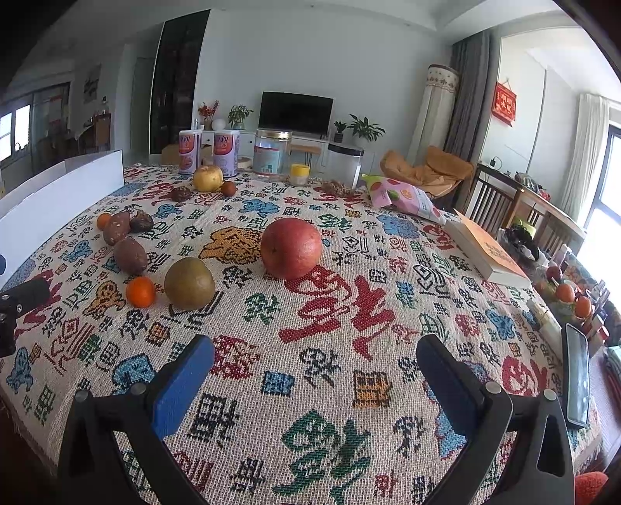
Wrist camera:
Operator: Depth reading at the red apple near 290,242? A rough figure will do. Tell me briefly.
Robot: Close to 23 cm.
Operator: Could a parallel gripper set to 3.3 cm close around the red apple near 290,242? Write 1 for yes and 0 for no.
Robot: 0
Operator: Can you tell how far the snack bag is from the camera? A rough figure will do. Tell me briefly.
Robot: Looks like 49 cm.
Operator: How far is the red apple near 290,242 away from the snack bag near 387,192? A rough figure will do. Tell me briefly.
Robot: Around 35 cm.
